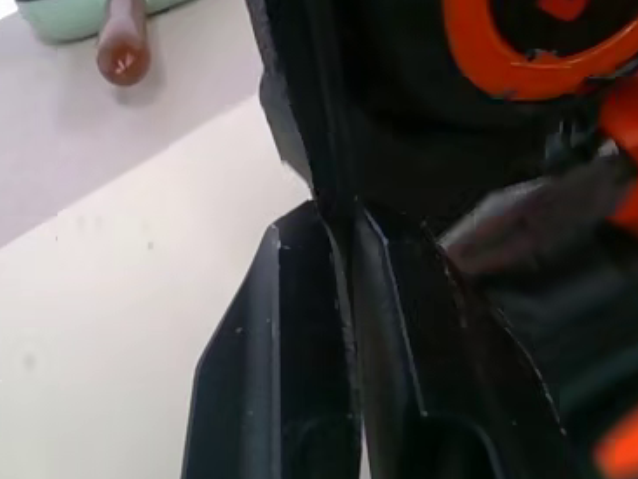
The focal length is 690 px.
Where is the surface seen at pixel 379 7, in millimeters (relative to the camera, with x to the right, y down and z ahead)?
(7, -27, 78)

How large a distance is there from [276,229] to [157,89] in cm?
30.8

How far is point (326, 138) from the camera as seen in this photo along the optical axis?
85mm

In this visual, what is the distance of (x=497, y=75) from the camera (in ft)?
0.307

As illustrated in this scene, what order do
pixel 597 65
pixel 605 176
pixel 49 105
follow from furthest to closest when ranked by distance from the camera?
1. pixel 49 105
2. pixel 605 176
3. pixel 597 65

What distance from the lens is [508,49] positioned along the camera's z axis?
0.299 ft

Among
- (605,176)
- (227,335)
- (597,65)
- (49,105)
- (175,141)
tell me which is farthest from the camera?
(49,105)

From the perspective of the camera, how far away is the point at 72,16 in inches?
18.00

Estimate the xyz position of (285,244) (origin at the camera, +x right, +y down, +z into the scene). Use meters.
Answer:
(-0.004, 0.000, 0.079)

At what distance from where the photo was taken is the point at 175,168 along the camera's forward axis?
299mm

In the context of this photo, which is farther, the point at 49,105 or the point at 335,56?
the point at 49,105

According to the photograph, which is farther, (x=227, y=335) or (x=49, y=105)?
(x=49, y=105)

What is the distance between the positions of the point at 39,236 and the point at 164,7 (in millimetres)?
230

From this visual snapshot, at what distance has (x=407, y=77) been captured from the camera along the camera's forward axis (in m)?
0.086

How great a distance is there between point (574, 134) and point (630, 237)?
2.7 cm

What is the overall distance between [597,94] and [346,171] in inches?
1.97

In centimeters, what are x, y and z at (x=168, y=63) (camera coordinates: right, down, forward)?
(-8.7, -10.2, 38.8)

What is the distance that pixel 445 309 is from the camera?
7.2 centimetres

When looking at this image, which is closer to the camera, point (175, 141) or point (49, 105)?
point (175, 141)

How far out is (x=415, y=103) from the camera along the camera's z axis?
9.2 centimetres

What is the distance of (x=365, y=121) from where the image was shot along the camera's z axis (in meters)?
0.093

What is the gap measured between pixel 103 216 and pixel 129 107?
0.322 feet
